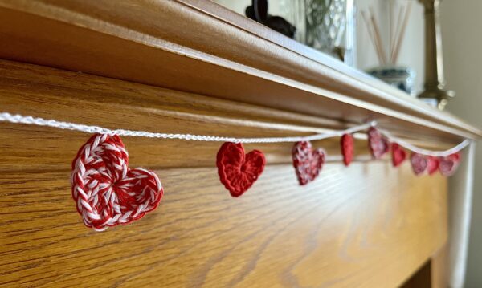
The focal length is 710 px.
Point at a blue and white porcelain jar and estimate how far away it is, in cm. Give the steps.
Position in the image: (396, 77)
Opposite edges: (368, 70), (413, 83)
Span in the image = √((413 - 368)² + (83 - 70)²) = 47 px
Actual span ≈ 8.5 cm
Depth = focal length × actual span / span in the image = 710 × 8.5 / 47 = 128.4 cm
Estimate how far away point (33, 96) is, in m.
0.658
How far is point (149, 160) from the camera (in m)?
0.737
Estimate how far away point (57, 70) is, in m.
0.664
